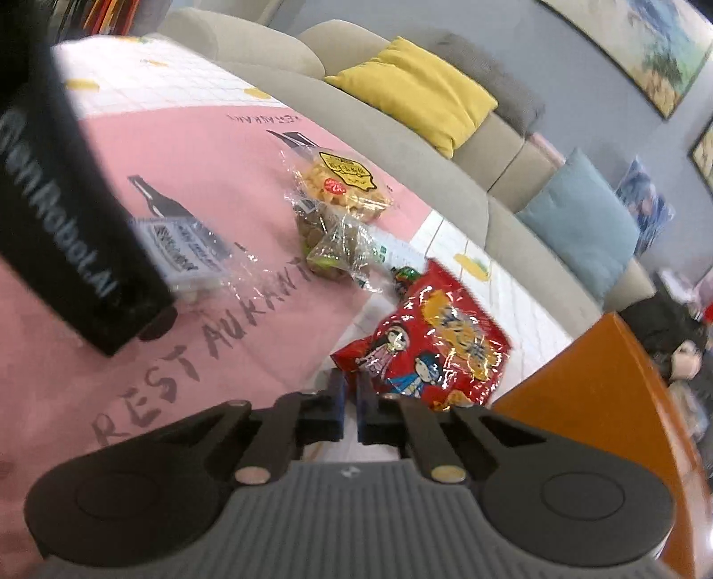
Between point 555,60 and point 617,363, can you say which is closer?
point 617,363

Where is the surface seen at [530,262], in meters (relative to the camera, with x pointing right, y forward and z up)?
(0.389, 0.654, 0.082)

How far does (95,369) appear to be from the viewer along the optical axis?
0.10 m

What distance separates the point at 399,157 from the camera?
60.0cm

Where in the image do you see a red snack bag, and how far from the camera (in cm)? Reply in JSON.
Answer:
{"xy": [428, 343], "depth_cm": 16.0}

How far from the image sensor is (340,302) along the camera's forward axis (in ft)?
0.72

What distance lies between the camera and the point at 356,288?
0.789 ft

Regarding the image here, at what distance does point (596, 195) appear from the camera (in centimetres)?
89.2

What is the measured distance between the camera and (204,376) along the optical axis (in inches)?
5.25

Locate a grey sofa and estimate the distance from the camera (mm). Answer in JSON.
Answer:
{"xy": [401, 147], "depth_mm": 646}

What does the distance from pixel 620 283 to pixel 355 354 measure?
1308 mm

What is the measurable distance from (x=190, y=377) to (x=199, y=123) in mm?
286

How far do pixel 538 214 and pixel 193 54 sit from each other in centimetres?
107.1

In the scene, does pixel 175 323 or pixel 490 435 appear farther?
pixel 175 323

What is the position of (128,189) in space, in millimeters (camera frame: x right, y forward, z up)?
(-148, 176, 74)

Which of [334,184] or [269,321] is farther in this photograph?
[334,184]

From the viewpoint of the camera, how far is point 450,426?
0.267 feet

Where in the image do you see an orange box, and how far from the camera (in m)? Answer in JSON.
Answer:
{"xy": [601, 401], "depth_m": 0.128}

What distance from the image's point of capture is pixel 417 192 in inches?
20.86

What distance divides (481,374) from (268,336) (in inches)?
4.46
